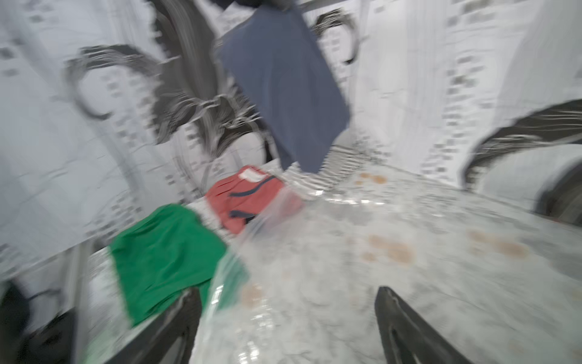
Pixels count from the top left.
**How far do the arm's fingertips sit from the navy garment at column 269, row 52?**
It's 32.4 cm.

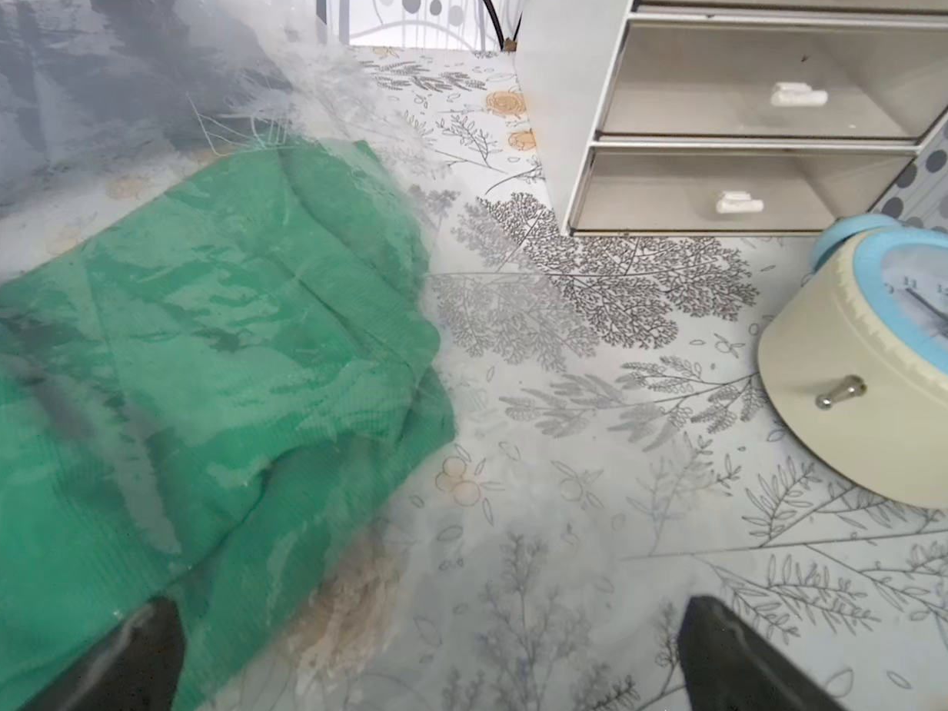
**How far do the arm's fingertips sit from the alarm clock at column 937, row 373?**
It's 16.6 cm.

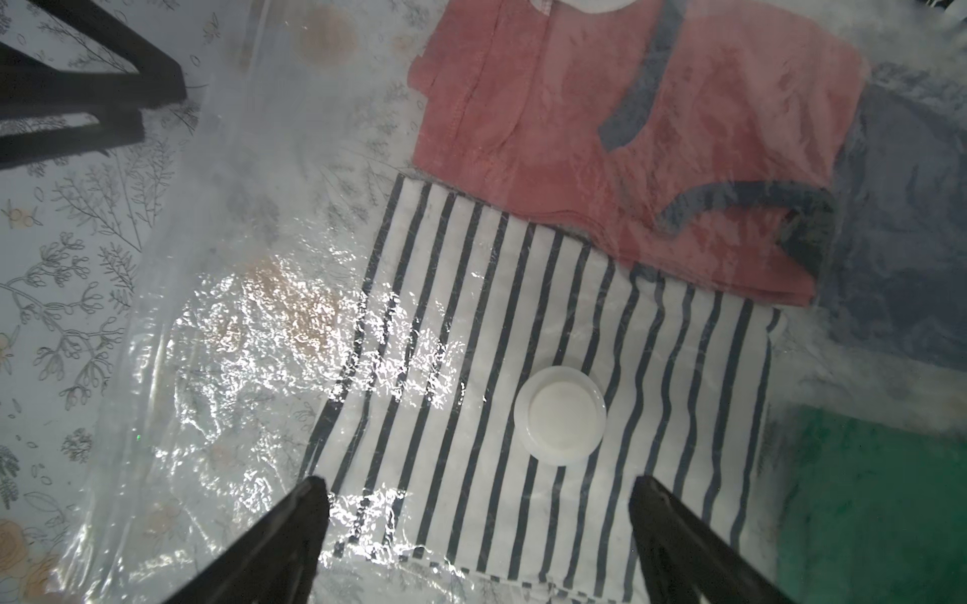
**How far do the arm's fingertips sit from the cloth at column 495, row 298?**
It's 13.4 cm.

